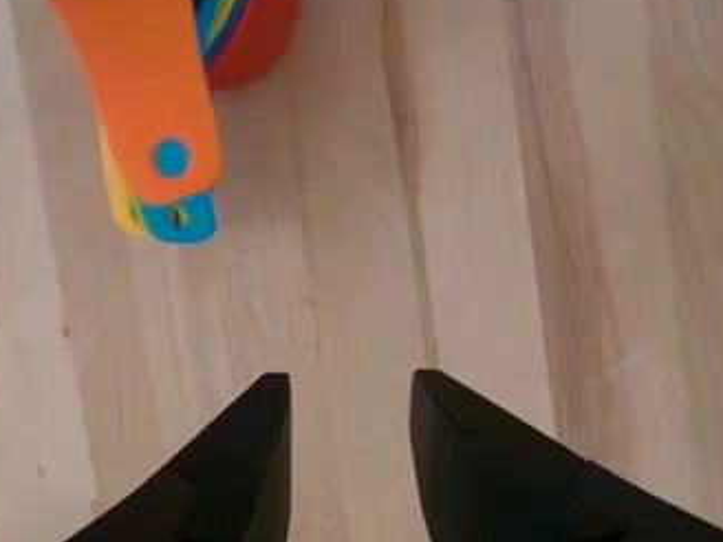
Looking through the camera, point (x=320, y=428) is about 31.9 centimetres away.
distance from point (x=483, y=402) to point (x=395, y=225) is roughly 20.6 centimetres
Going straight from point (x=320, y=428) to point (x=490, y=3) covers 18.9 centimetres.
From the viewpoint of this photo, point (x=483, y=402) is 9.3 centimetres away.
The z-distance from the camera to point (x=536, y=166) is 27.7 centimetres.
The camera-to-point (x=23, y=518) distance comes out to 38.6 centimetres.
